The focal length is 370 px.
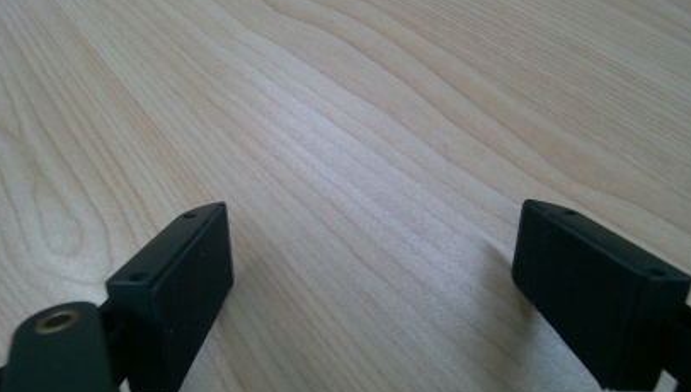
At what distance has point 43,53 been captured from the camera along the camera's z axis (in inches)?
5.55

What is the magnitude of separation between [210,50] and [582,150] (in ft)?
0.46

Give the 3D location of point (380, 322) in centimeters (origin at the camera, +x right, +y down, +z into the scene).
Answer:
(0.9, 3.3, 9.7)

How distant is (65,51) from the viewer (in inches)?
5.57

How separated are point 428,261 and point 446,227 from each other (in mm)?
13

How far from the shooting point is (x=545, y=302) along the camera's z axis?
8.1 centimetres

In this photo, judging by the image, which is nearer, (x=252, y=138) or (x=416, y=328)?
(x=416, y=328)

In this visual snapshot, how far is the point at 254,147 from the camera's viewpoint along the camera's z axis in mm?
122

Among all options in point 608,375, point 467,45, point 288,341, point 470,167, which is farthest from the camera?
point 467,45

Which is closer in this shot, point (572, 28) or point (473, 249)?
point (473, 249)

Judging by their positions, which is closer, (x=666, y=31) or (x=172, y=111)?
(x=172, y=111)

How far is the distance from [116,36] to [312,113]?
0.294 ft

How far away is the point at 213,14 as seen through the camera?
154 mm

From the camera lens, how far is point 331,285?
101mm

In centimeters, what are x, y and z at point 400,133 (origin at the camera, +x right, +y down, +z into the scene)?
(1.9, -2.1, 12.7)

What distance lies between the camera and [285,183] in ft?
0.38

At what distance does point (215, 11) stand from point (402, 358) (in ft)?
0.50

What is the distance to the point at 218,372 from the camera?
0.09 metres

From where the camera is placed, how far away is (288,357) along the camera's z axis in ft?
0.30

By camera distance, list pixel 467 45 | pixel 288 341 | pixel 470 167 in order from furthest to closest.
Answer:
pixel 467 45 → pixel 470 167 → pixel 288 341

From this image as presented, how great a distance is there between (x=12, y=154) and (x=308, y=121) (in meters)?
0.10

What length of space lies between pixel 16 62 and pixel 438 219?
0.547 ft

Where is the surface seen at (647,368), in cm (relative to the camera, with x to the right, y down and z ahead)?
(5.1, 2.9, 6.2)
